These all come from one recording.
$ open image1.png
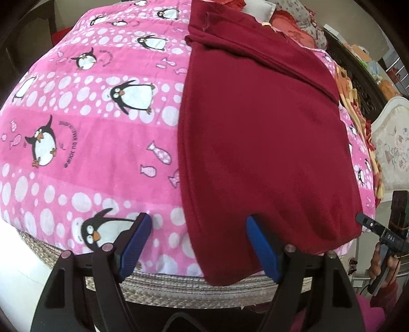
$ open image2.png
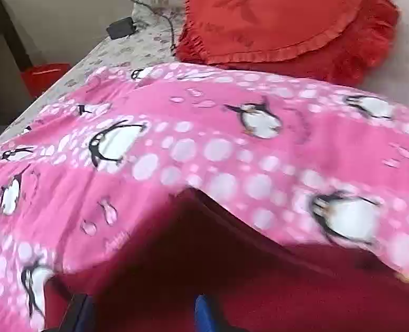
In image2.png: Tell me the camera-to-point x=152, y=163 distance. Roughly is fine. About 236mm.
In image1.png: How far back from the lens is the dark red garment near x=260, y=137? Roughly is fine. About 153mm.
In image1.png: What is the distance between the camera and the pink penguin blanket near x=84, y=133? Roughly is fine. About 114mm.
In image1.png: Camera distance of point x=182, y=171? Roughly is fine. About 125mm.
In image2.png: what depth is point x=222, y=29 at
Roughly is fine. About 522mm.
